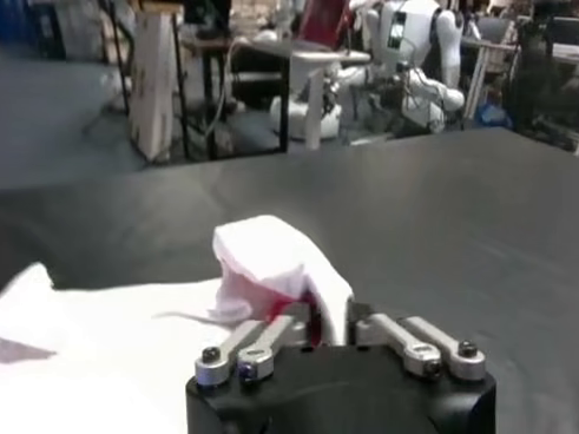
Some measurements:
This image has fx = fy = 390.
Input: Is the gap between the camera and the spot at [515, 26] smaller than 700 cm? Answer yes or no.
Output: Yes
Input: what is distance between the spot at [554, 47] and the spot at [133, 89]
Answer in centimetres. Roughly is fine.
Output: 330 cm
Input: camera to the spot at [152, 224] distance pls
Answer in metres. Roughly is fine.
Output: 0.42 m
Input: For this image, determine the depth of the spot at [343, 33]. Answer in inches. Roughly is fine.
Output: 65 in
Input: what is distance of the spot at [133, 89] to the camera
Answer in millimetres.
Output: 2715 mm
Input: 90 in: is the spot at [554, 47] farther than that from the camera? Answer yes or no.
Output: Yes
